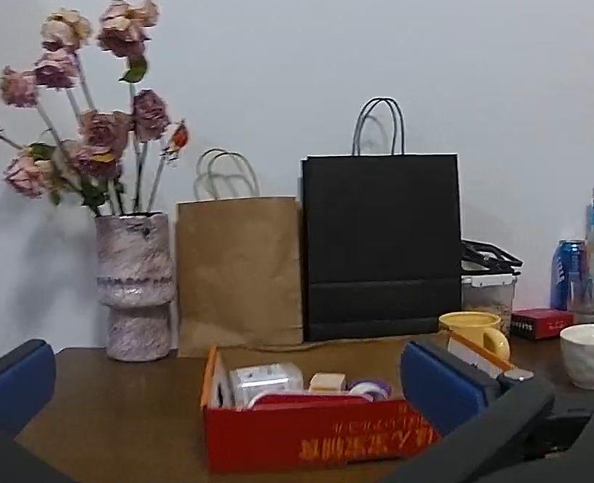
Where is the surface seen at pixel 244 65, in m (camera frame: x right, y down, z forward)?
(-0.090, -0.315, 0.938)

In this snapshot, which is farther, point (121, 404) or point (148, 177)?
point (148, 177)

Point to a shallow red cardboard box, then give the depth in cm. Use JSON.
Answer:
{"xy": [306, 442], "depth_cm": 48.5}

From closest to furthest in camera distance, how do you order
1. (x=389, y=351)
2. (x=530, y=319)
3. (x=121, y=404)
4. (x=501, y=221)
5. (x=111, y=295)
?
(x=121, y=404) → (x=389, y=351) → (x=111, y=295) → (x=530, y=319) → (x=501, y=221)

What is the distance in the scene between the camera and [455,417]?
0.370 ft

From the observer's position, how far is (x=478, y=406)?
0.103m

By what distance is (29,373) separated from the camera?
0.117m

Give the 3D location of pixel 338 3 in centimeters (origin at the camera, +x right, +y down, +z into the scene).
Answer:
(8.6, -43.8, 93.9)

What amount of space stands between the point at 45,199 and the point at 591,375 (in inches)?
37.20

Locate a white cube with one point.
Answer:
(327,383)

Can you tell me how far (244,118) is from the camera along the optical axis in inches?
37.19

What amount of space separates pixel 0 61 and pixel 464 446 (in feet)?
3.585

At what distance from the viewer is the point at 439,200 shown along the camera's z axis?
0.862 metres

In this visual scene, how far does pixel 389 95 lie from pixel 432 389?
89.7 centimetres

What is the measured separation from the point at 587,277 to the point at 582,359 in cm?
37.4

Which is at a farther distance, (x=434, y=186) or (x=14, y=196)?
(x=14, y=196)

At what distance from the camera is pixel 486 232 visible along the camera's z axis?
98.9 centimetres

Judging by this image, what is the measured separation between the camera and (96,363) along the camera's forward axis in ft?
2.746

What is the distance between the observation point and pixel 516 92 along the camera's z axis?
970 millimetres
